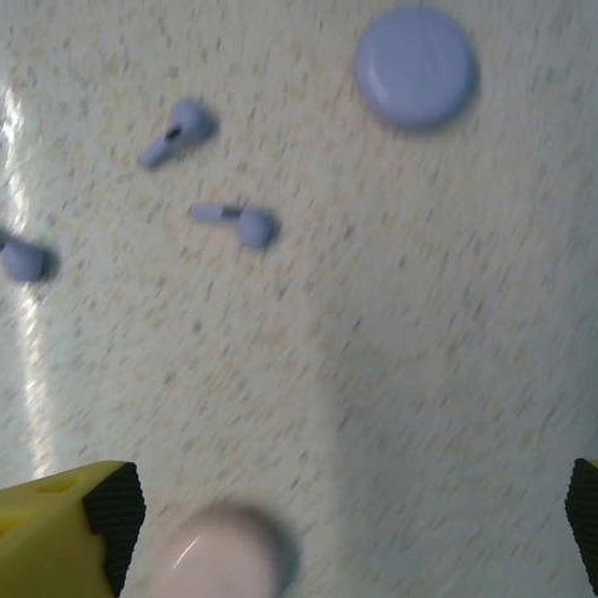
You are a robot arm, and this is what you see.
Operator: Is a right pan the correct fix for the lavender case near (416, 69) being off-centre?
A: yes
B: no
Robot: A
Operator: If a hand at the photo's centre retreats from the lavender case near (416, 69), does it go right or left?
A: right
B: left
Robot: B
